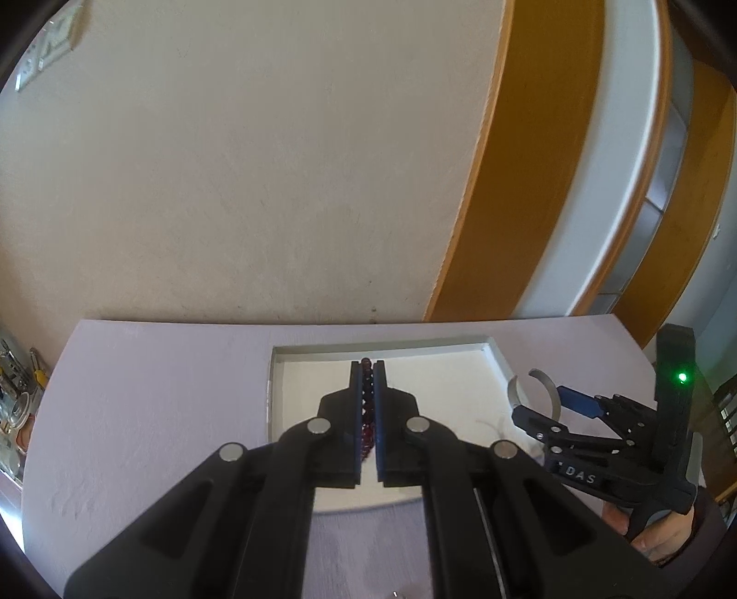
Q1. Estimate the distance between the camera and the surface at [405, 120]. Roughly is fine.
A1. approx. 248 millimetres

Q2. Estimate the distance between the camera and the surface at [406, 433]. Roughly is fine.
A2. approx. 75 millimetres

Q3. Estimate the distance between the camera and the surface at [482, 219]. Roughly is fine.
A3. approx. 322 millimetres

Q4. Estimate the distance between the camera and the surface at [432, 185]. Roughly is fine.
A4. approx. 302 millimetres

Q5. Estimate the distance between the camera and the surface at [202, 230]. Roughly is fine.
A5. approx. 289 millimetres

